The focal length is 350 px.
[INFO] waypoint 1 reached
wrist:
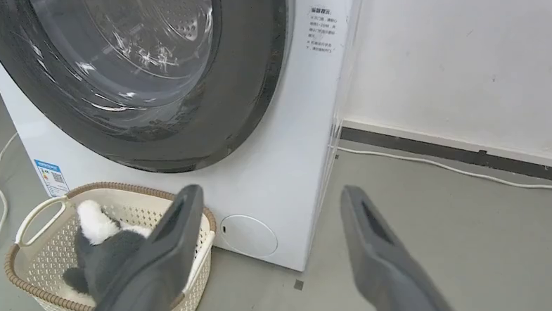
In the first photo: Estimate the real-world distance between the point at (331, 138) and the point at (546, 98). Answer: 69.4 cm
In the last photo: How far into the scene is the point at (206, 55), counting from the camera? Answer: 48.2 cm
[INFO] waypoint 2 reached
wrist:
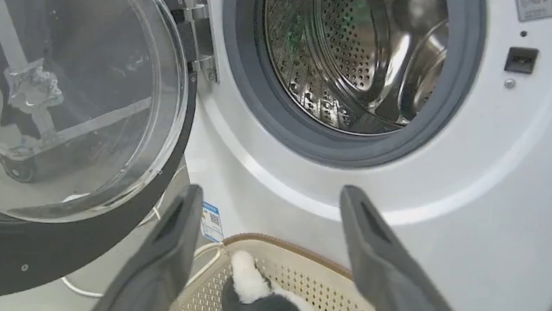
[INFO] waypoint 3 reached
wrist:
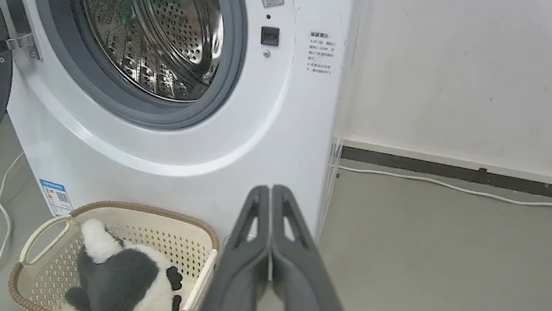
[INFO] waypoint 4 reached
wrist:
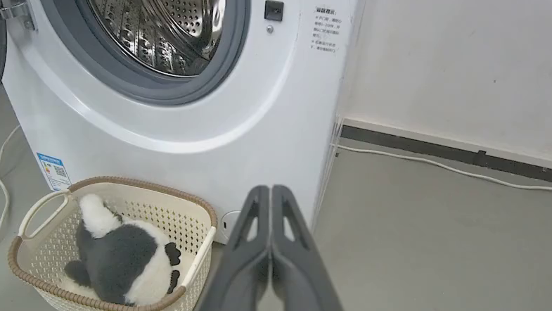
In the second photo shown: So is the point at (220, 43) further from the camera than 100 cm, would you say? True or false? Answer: False
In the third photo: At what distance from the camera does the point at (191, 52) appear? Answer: 82.1 cm
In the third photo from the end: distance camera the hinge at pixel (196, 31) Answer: 52.8 cm
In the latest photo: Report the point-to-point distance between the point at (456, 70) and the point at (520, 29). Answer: 15.0 cm
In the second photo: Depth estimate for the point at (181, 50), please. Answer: 50.7 cm
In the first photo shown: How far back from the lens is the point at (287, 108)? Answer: 45.9 cm
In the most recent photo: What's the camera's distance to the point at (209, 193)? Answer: 60.7 cm
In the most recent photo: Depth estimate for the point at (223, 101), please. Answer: 51.4 cm
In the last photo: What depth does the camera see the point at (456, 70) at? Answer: 88.0 cm
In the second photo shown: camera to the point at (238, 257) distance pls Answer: 56.7 cm
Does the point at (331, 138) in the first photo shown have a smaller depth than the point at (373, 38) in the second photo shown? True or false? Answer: True
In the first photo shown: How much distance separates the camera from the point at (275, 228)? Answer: 59.7 cm
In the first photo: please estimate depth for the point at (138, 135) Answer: 50.4 cm
